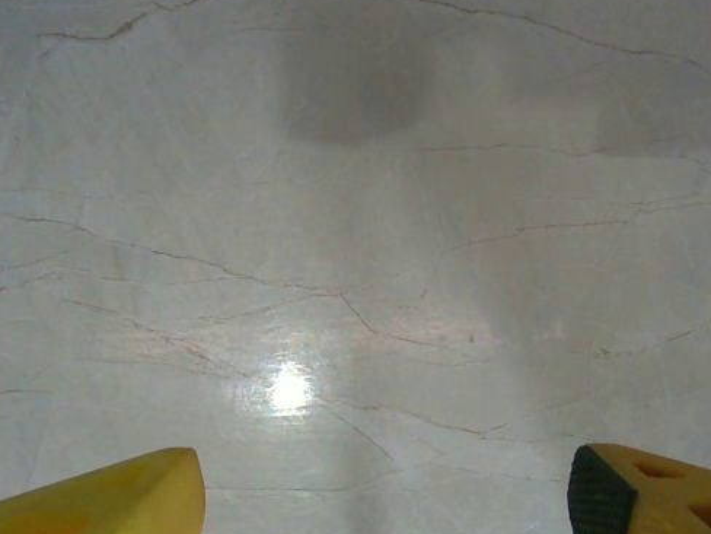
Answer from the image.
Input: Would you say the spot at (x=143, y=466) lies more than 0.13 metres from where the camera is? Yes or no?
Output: No
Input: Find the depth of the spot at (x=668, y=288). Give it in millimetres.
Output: Depth: 155 millimetres.
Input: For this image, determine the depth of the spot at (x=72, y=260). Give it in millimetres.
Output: It's roughly 169 millimetres from the lens.
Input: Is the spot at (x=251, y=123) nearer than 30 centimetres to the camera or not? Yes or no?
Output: Yes
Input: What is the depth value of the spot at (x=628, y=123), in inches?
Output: 5.6 inches.
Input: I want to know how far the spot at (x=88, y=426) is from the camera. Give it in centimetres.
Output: Its depth is about 18.8 centimetres.
